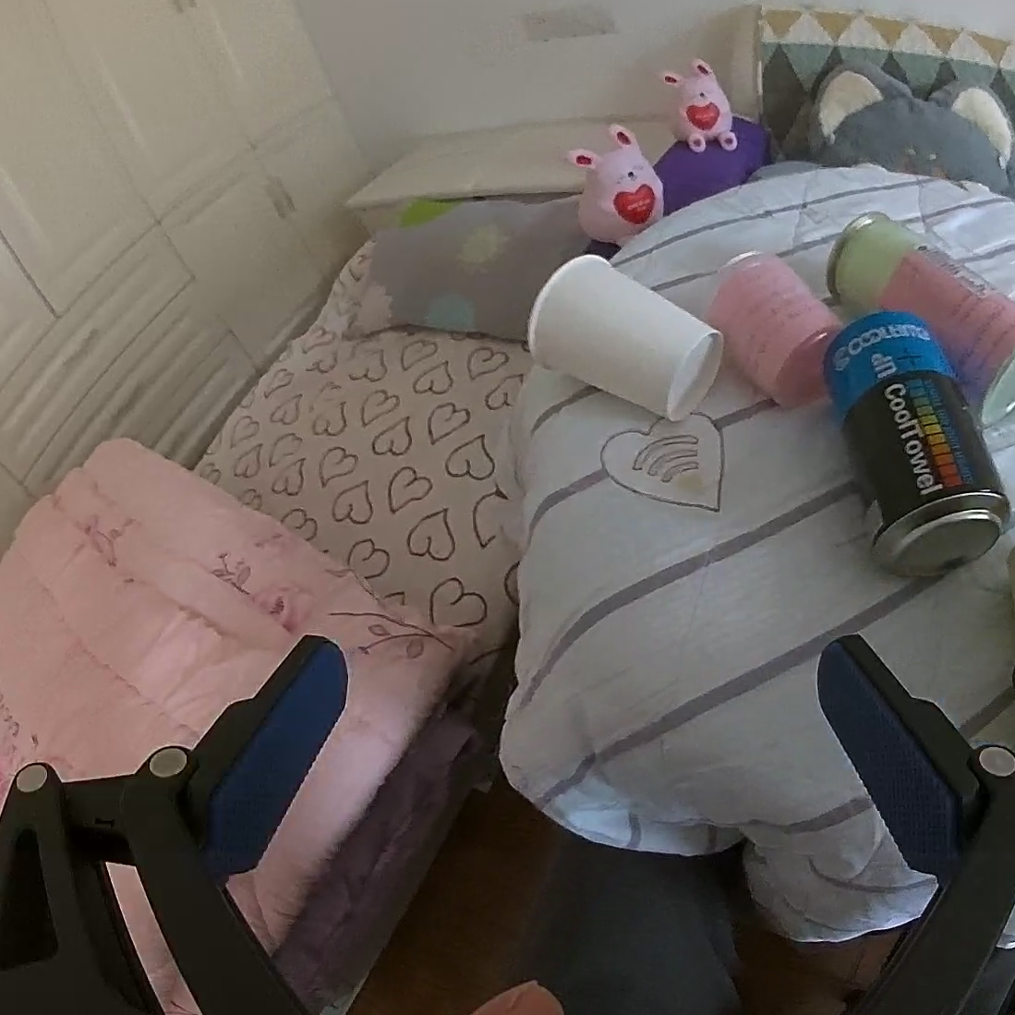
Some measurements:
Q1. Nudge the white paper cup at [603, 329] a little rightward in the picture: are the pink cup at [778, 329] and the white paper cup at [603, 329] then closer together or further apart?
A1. closer together

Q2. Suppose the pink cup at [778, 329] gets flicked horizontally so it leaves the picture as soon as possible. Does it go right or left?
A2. right

